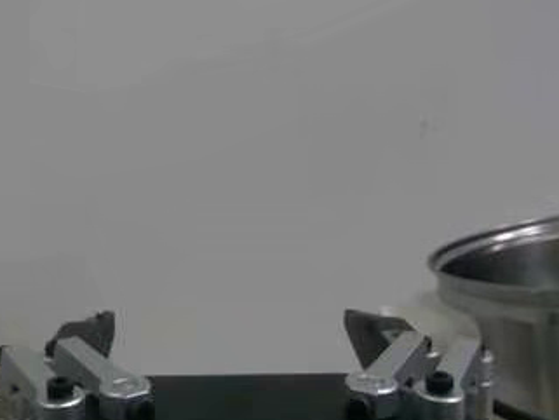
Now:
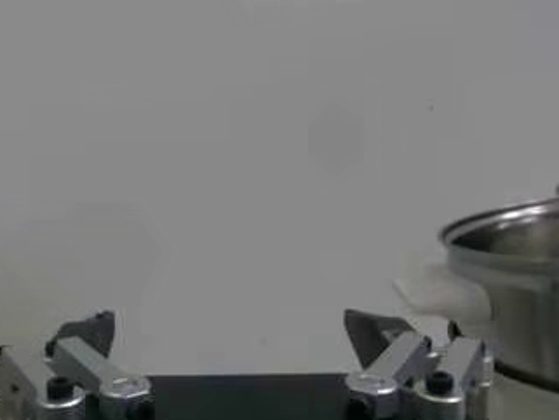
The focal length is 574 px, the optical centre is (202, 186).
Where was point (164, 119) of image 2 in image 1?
[149, 143]
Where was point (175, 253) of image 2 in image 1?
[162, 282]
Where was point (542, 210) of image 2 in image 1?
[539, 230]
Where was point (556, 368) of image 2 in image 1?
[556, 409]
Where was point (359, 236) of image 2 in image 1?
[352, 261]
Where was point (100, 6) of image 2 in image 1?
[82, 29]
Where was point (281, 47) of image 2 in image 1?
[267, 68]
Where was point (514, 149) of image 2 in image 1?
[510, 168]
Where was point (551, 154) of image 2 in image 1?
[548, 172]
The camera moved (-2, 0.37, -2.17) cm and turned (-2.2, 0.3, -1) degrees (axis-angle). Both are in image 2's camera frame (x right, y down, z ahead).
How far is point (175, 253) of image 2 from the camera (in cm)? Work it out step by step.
In image 1: (162, 282)
Lens distortion: small
Corrected for the turn = (162, 282) rotated by (2.2, -0.3, 1) degrees = (158, 259)
Shift in x = 158 − 175 = -17 px
Pixels from centre = 158 − 202 = -44 px
Depth = (focal length × move right − pixels from centre × move ahead) / shift = (574 × (-2) − (-44) × (-2.17)) / (-17) = (-1148 − 95.48) / (-17) = -1243.48 / (-17) = 73.1 cm
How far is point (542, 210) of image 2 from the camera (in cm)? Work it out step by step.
In image 1: (539, 230)
Lens distortion: small
Corrected for the turn = (539, 230) rotated by (2.2, -0.3, 1) degrees = (534, 214)
Shift in x = 534 − 542 = -8 px, too small to triangulate
Depth by eye ≈ 49.2 cm
